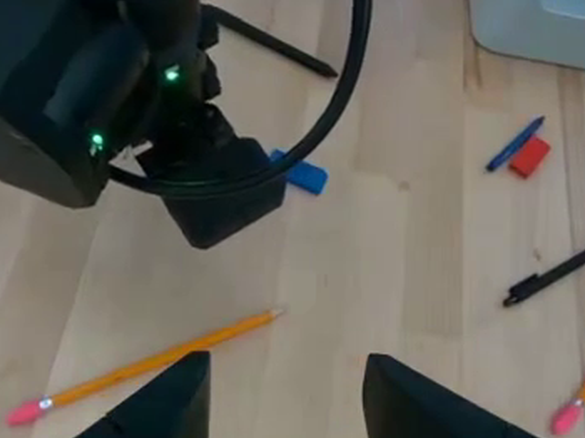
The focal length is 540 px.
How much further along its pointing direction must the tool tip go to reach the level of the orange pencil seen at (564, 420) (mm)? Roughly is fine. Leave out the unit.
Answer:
231
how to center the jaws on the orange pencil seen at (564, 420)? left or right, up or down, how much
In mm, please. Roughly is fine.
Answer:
219 to the right; 165 down
